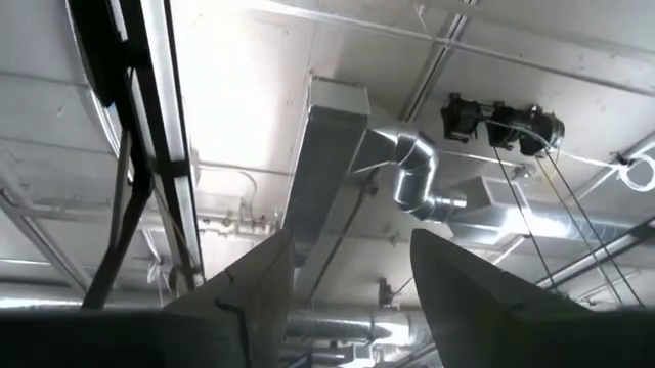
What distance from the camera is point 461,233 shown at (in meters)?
2.898

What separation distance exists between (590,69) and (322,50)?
1.709 metres

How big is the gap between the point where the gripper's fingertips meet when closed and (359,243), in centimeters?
369.9

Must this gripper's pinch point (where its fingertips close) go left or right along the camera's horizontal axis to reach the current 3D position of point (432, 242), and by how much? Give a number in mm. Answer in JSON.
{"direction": "right", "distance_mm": 20}

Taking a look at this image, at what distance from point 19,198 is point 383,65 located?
2725mm

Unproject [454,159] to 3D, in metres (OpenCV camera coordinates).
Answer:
(1.079, -0.217, 2.740)

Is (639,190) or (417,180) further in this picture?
(639,190)

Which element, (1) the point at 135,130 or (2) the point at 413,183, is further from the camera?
(2) the point at 413,183

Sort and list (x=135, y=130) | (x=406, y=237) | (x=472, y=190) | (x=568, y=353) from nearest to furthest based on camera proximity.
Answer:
(x=568, y=353) → (x=135, y=130) → (x=472, y=190) → (x=406, y=237)

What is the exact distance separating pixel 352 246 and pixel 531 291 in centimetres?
378.7

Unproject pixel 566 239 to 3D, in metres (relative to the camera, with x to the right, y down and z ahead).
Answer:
(2.338, 0.517, 3.175)

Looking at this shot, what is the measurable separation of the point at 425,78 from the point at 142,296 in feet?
13.643

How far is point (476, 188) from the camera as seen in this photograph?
273.9cm

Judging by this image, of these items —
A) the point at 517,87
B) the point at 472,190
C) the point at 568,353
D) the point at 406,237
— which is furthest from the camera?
the point at 406,237

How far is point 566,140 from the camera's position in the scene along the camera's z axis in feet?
8.682

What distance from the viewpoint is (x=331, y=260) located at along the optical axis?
13.060 ft

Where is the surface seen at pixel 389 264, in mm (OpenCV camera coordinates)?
(814, 977, 4153)

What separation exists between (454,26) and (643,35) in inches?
44.99

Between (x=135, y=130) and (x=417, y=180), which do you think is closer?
(x=135, y=130)

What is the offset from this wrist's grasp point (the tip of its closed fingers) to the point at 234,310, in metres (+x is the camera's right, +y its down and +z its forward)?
(-0.026, 0.003, -0.052)

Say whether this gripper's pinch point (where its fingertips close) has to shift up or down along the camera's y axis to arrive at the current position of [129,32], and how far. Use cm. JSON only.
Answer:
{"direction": "up", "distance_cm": 51.8}

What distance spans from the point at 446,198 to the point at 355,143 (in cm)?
103.3

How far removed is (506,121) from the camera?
2299 millimetres

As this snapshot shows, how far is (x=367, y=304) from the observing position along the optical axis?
504.7 cm

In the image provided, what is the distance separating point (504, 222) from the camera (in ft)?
9.157

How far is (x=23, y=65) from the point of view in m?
1.573

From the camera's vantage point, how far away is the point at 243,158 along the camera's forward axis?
2.629 meters
